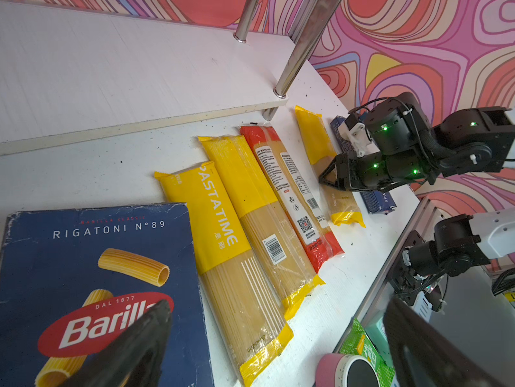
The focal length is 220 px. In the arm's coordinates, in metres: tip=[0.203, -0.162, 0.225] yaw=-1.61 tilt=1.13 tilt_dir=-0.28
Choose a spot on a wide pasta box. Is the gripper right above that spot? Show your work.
Wide pasta box: at (90, 265)
Going straight down, the gripper lands at: (201, 335)
Offset right in the image ~ -0.104 m
Offset up in the image ~ 0.047 m
Image right, in the arm's axes = (cos(yaw), sin(yaw)) = (cos(-1.61), sin(-1.61)) = (-0.039, -0.999)
Image up, in the arm's axes = (-sin(yaw), cos(yaw)) = (0.999, -0.039)
Move = offset right * image right + offset up * image up = -0.104 * (-0.039, -0.999) + 0.047 * (0.999, -0.039) = (0.051, 0.102) m
Goal = tip + move = (0.203, -0.162) + (0.051, 0.102) = (0.254, -0.060) m
Length of the move = sqrt(0.051**2 + 0.102**2) = 0.114 m
Lined up (within 0.02 m)? 0.114 >= 0.02, so no
